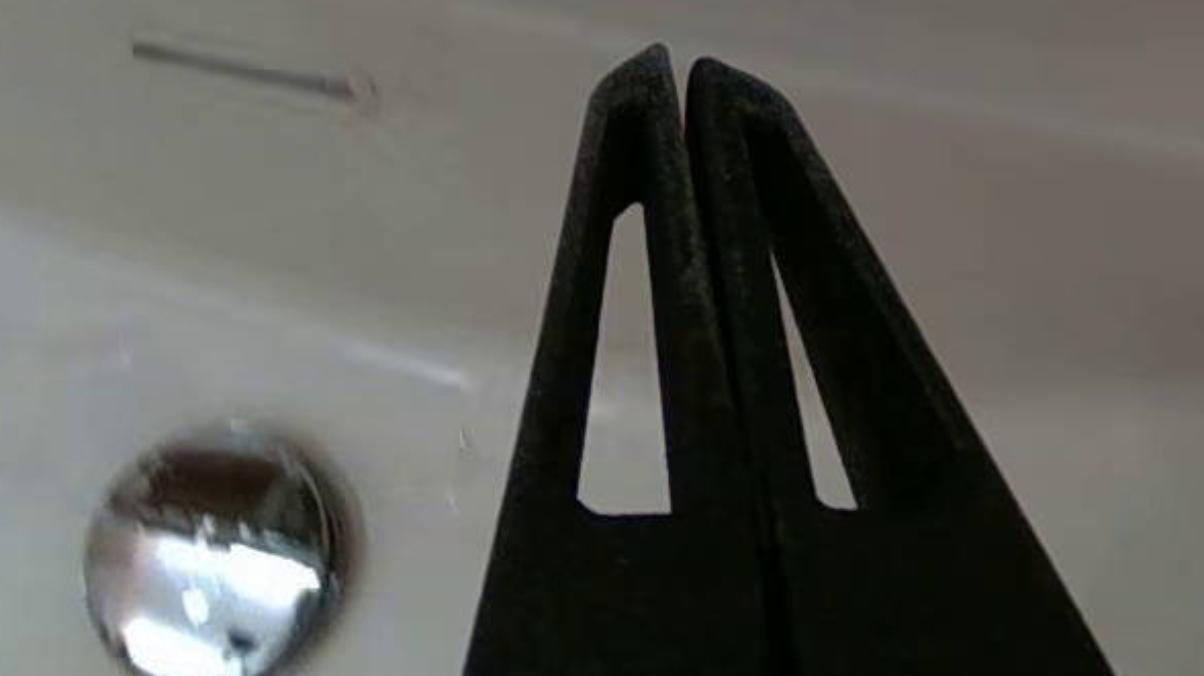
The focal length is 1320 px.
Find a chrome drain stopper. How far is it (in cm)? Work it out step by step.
Pixel: (217, 560)
Opposite edges: (92, 620), (336, 505)
Apparent size = √((336 − 92)² + (620 − 505)²) = 270 px
Real size ≈ 6.7 cm
Distance = focal length × real size ÷ apparent size = 1320 × 6.7 ÷ 270 = 32.8 cm
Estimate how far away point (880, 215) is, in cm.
26.9
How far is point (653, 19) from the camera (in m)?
0.260
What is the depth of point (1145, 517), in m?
0.281
